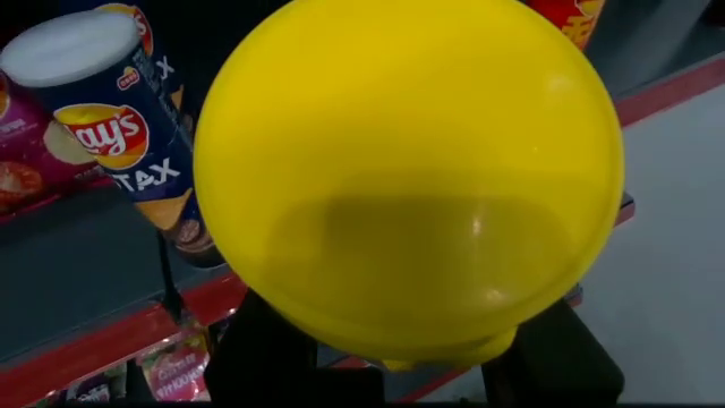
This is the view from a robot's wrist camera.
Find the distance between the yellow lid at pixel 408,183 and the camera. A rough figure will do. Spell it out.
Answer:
Six centimetres.
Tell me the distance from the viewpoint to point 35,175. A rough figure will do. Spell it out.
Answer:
Thirty-seven centimetres.
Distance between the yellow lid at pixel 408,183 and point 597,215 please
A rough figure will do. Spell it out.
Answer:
Three centimetres.
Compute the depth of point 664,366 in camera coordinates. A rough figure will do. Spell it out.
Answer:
One hundred fourteen centimetres.
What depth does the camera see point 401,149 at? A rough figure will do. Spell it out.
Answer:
Six centimetres.
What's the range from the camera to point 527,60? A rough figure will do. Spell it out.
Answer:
Seven centimetres.
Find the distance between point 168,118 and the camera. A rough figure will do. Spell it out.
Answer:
Twenty-three centimetres.
